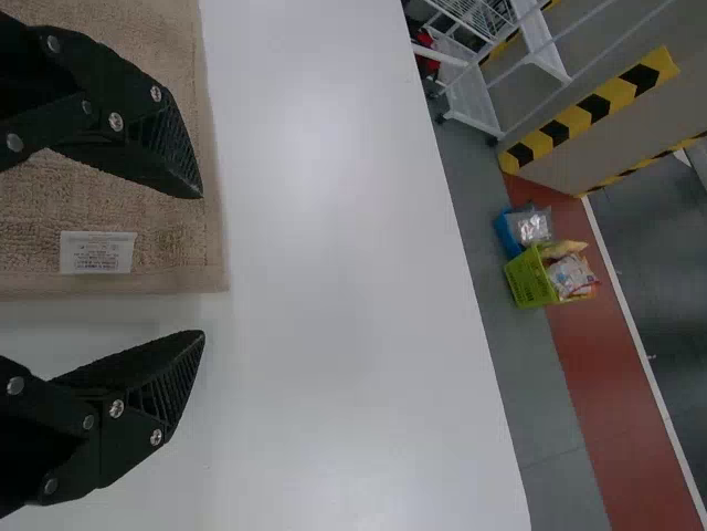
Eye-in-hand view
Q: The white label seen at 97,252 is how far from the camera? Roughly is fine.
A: 0.19 meters
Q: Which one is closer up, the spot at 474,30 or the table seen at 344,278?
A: The table seen at 344,278
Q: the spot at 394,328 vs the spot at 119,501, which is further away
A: The spot at 394,328
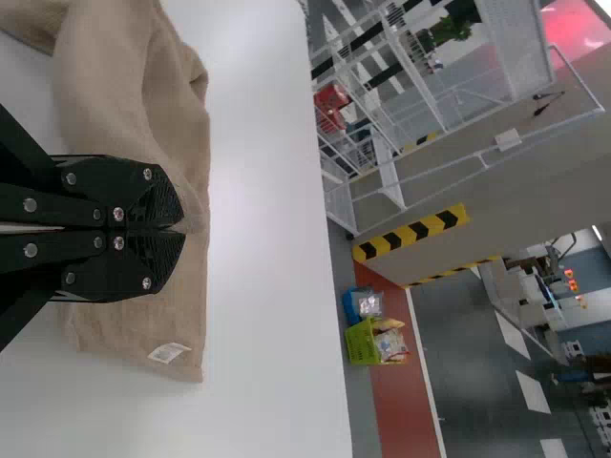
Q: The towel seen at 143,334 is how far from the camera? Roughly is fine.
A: 0.34 meters
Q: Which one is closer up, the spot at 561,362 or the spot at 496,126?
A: The spot at 496,126
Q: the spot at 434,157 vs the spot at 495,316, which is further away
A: The spot at 495,316
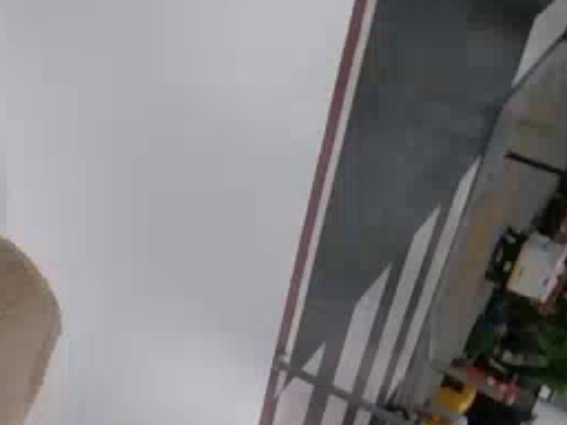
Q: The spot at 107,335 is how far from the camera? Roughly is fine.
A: 0.47 meters
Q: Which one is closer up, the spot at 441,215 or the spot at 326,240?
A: The spot at 326,240
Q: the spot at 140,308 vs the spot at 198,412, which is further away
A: The spot at 198,412
